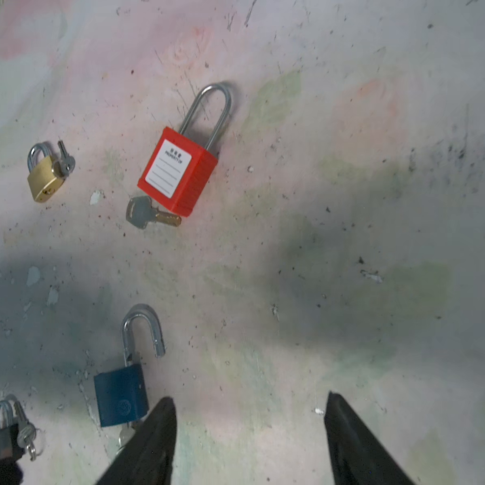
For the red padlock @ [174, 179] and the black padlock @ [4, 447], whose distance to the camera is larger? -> The black padlock.
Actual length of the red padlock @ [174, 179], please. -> 9.3 cm.
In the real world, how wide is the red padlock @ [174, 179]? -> 4.1 cm.
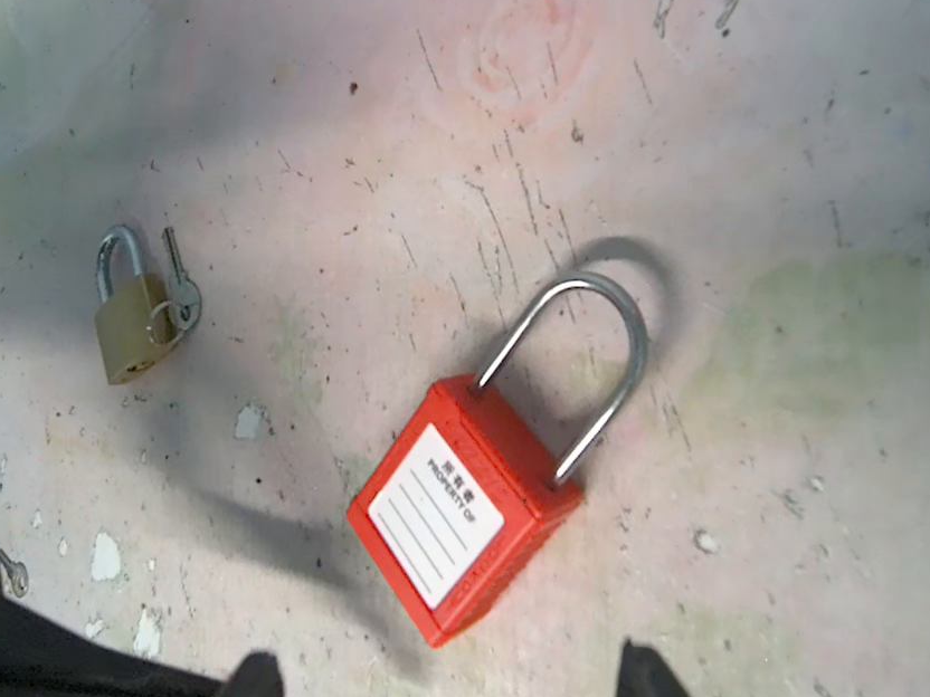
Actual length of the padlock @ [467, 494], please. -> 8.5 cm.
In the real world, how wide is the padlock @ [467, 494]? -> 4.0 cm.
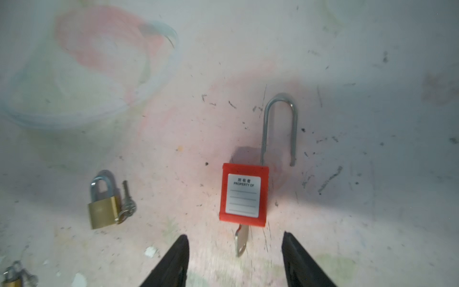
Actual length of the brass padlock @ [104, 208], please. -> 5.4 cm.
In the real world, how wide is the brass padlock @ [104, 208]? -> 3.2 cm.
